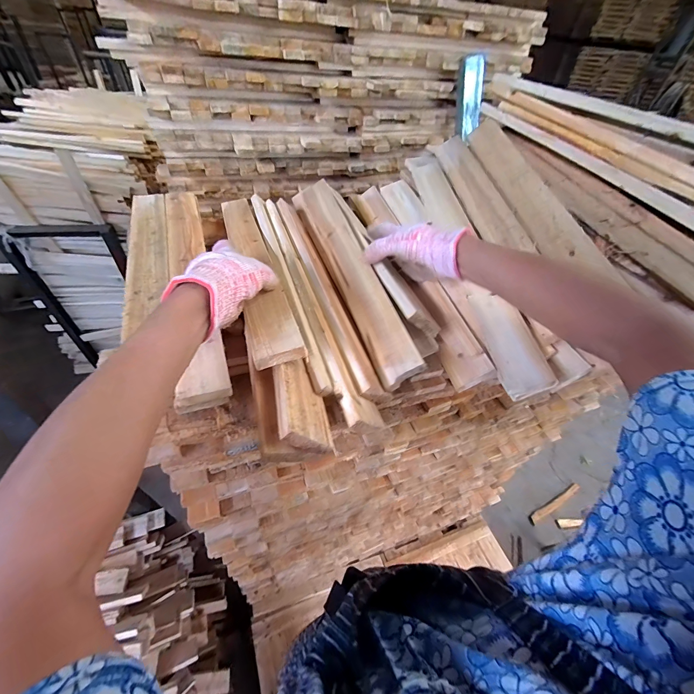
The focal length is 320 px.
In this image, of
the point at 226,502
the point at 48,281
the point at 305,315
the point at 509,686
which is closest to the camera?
the point at 509,686

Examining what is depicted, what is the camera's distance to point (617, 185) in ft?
1.38

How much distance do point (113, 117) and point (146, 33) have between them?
3.554 feet

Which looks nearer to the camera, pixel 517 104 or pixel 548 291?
pixel 548 291

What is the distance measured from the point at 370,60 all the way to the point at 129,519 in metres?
1.40

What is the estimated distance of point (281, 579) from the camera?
43.60 inches

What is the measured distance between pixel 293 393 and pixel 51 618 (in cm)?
20.0

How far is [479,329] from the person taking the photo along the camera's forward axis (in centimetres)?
42.7

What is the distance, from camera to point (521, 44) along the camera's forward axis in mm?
857

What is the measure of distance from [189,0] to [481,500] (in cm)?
157.6

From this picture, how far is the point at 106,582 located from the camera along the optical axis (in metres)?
0.84

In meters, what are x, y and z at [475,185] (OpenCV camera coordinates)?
(0.218, -0.274, 0.546)

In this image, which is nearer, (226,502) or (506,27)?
(226,502)

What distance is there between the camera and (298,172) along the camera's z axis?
867 millimetres

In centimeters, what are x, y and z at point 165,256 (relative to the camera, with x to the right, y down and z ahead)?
(-27.1, -13.5, 48.0)

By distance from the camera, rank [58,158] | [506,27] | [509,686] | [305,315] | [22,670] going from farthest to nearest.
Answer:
[58,158] > [506,27] > [305,315] > [509,686] > [22,670]

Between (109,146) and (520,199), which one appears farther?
(109,146)

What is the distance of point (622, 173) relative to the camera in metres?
0.42

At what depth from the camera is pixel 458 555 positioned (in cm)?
129.1

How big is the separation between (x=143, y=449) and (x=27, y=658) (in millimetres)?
111

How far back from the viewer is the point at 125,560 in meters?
0.90

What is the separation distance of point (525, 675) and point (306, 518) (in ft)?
2.05

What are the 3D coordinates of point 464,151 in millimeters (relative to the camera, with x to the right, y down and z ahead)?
(225, -375, 616)
